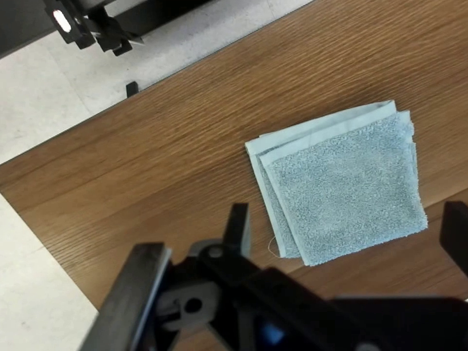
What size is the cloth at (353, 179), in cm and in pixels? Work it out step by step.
Physical span ≈ 18.8 cm
Edges: (266, 207), (417, 159)
Apparent span = √((417 - 266)² + (207 - 159)²) = 158 px
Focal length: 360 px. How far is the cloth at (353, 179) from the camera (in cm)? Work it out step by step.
Distance = focal length × physical span / apparent span = 360 × 18.8 / 158 = 42.8 cm
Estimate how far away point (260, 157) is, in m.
0.41
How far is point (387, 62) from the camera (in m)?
0.40
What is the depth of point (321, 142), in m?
0.41
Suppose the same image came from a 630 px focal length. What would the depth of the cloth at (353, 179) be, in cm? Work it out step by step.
Distance = focal length × physical span / apparent span = 630 × 18.8 / 158 = 75.0 cm
